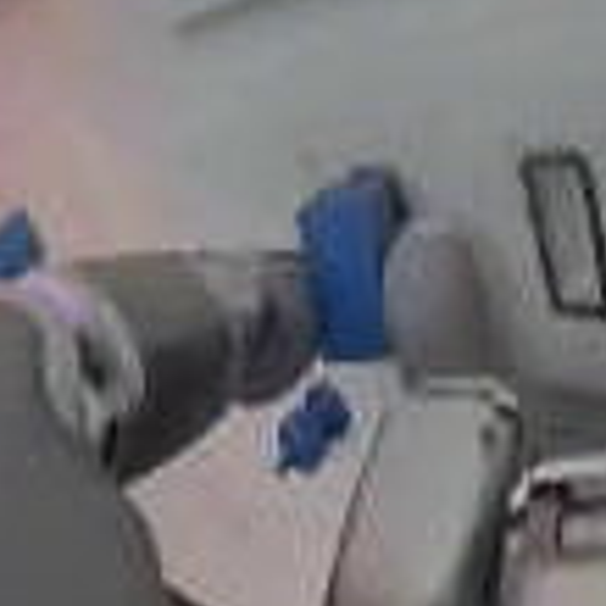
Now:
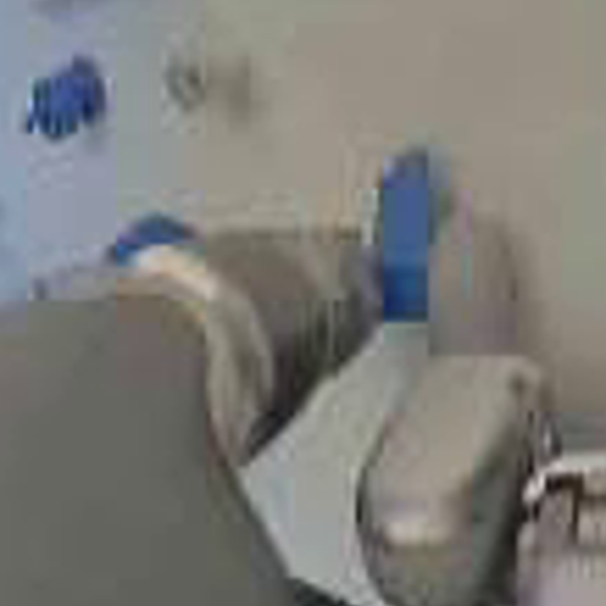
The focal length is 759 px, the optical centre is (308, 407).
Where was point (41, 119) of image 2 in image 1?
[291, 458]
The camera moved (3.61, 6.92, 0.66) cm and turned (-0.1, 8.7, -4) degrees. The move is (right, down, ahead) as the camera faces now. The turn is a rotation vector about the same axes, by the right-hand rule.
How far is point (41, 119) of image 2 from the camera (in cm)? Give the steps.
In image 1: (291, 458)
Lens distortion: too large to triangulate
Estimated depth ≈ 18.2 cm
